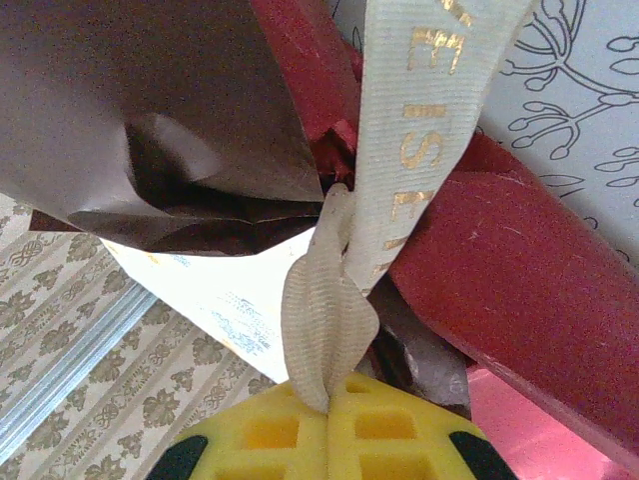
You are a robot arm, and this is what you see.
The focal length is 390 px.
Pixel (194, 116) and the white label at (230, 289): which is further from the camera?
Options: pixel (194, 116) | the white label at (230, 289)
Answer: the white label at (230, 289)
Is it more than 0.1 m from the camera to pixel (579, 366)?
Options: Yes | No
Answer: No
